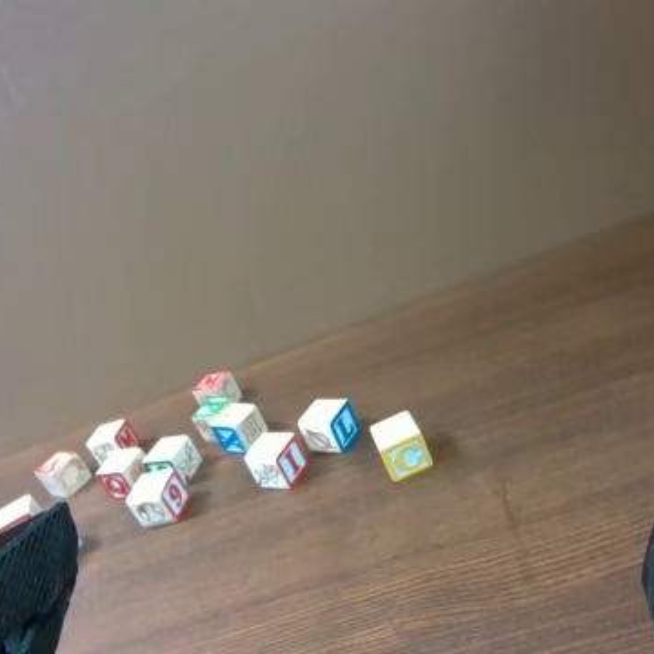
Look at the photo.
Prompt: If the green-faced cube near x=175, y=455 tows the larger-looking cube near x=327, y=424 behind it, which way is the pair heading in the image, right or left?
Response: Left.

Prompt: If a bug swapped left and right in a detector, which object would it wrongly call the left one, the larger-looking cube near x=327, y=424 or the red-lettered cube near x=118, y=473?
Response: The larger-looking cube.

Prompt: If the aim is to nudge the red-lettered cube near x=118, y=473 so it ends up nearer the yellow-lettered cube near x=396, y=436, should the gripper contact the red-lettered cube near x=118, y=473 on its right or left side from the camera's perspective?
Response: Left.

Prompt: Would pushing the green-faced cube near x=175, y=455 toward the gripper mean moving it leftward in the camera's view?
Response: No.

